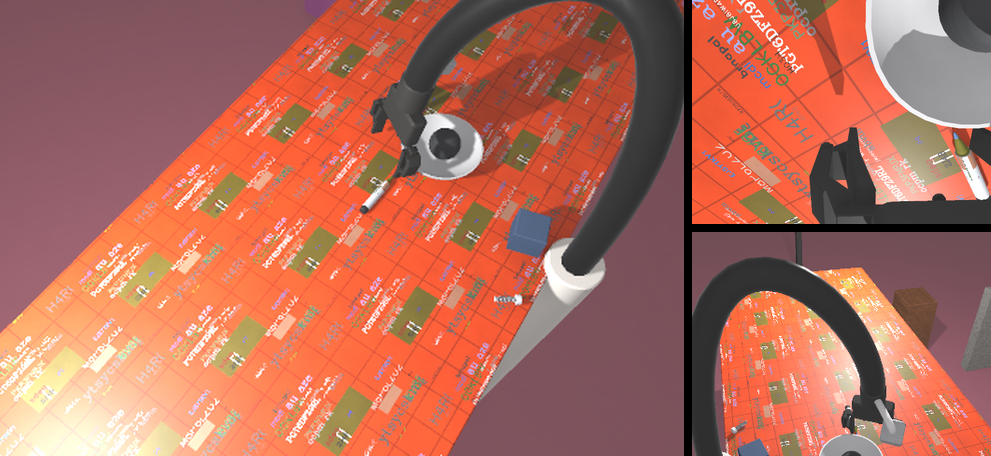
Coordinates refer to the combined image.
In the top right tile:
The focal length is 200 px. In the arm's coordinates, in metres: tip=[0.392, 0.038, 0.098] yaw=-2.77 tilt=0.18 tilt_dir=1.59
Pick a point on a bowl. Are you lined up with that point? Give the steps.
Bowl: pixel (937, 61)
Spot straight below the gripper: (908, 125)
Error right in the picture ≈ 0.012 m
Error up in the picture ≈ 0.056 m
Picture right, in the arm's axes = (cos(yaw), sin(yaw)) = (cos(-2.77), sin(-2.77)) = (-0.932, -0.363)
Picture up, in the arm's axes = (-sin(yaw), cos(yaw)) = (0.363, -0.932)
Move = error right × picture right + error up × picture up = 0.012 × (-0.932, -0.363) + 0.056 × (0.363, -0.932) = (0.009, -0.057) m
Target = tip + move = (0.392, 0.038) + (0.009, -0.057) = (0.401, -0.019) m
Distance to move = √(0.009² + (-0.057)²) = 0.058 m
Lined up (within 0.02 m)? 0.058 ≥ 0.02, so no
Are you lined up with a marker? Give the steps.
Marker: pixel (970, 169)
Spot straight below the gripper: (908, 125)
Error right in the picture ≈ 0.056 m
Error up in the picture ≈ -0.036 m
Picture right, in the arm's axes = (cos(yaw), sin(yaw)) = (cos(-2.77), sin(-2.77)) = (-0.932, -0.363)
Picture up, in the arm's axes = (-sin(yaw), cos(yaw)) = (0.363, -0.932)
Move = error right × picture right + error up × picture up = 0.056 × (-0.932, -0.363) + (-0.036) × (0.363, -0.932) = (-0.065, 0.013) m
Target = tip + move = (0.392, 0.038) + (-0.065, 0.013) = (0.327, 0.051) m
Distance to move = √((-0.065)² + 0.013²) = 0.066 m
Lined up (within 0.02 m)? 0.066 ≥ 0.02, so no
